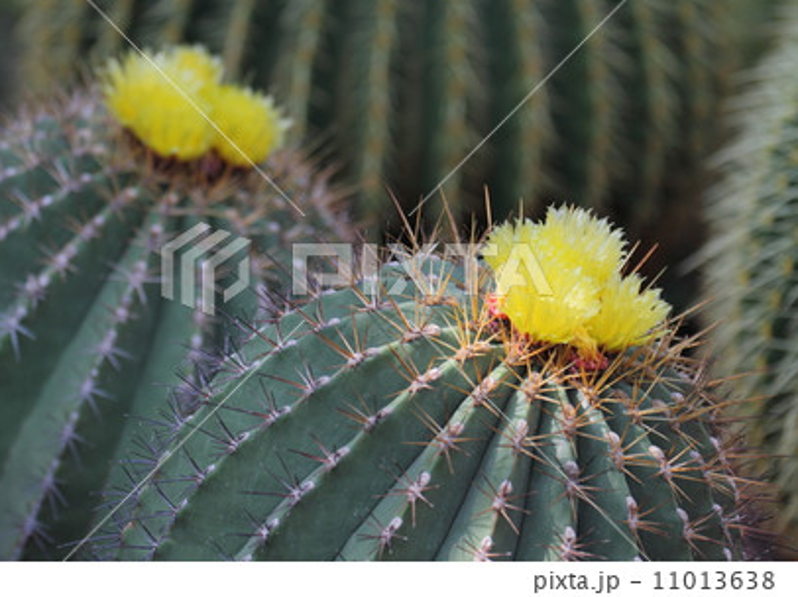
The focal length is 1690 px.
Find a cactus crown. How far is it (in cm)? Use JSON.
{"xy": [431, 436], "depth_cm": 65.8}
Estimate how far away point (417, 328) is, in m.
0.673
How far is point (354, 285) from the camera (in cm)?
70.0
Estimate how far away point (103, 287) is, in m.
0.822
